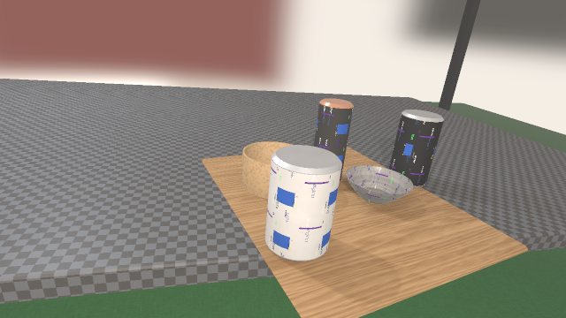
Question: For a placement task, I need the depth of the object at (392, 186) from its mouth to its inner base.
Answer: around 0.029 m

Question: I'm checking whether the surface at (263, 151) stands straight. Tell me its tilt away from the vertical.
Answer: around 0°

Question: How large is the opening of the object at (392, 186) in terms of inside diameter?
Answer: around 0.099 m

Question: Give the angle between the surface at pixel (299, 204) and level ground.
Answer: around 90°

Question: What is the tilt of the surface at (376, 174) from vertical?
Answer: around 39°

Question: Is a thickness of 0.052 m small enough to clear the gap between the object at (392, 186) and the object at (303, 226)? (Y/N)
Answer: Y

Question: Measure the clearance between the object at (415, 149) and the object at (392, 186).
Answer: around 0.022 m

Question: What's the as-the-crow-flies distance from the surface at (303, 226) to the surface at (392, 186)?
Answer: around 0.248 m

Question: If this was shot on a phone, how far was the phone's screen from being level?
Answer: around 68°

